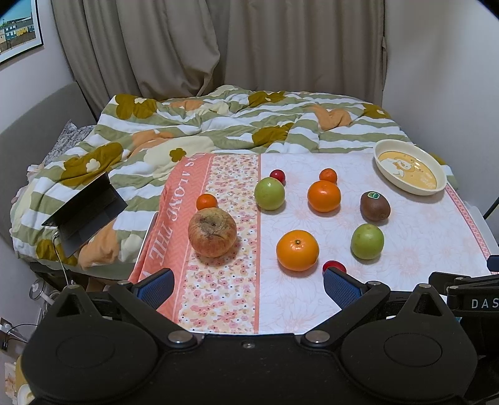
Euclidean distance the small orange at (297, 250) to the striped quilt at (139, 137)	94.5 centimetres
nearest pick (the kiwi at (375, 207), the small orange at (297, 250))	The small orange
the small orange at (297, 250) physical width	5.8 centimetres
